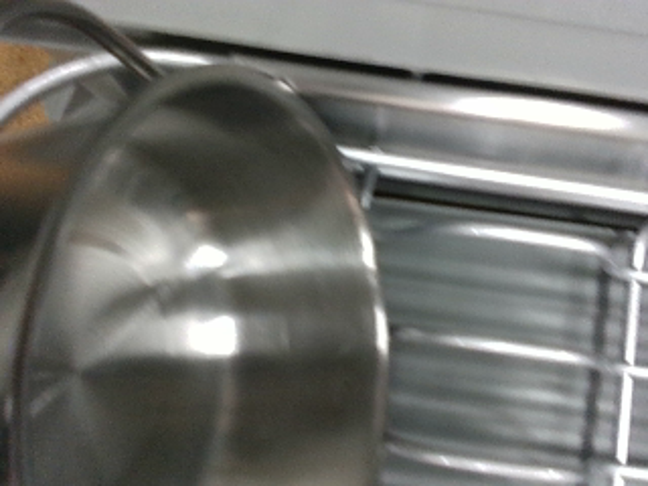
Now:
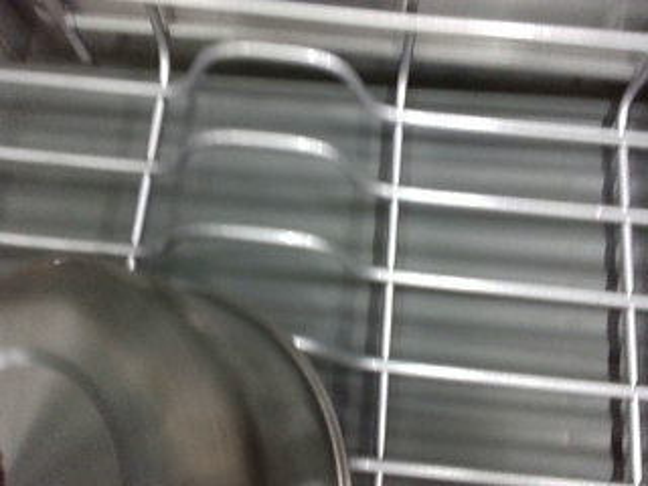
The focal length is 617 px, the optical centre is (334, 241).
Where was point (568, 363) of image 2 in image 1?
out of view
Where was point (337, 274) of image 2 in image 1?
[545, 446]
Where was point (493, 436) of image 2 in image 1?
out of view
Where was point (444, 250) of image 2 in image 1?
out of view
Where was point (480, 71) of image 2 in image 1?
out of view
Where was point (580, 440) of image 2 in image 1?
out of view
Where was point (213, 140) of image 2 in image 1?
[452, 341]
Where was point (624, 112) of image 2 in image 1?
out of view
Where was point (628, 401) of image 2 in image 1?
out of view
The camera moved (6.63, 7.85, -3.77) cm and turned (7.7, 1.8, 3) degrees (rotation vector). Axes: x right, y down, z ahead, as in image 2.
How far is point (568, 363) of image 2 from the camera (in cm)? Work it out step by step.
Match in image 1: out of view, so can't triangulate
Estimated depth: about 22.1 cm
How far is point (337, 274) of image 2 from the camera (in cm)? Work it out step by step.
Match in image 1: (545, 446)
Lens distortion: small
Without the rotation = (545, 446) rotated by (-7.7, -1.8, -3) degrees = (548, 528)
Disparity in y = 528 - 274 = 254 px
Pixels from centre = 528 - 241 = 287 px
Depth = (focal length * move down - pixels from centre * move ahead) / disparity = (617 * 7.85 - 287 * (-3.77)) / 254 = (4843.45 - (-1081.99)) / 254 = 5925.44 / 254 = 23.3 cm
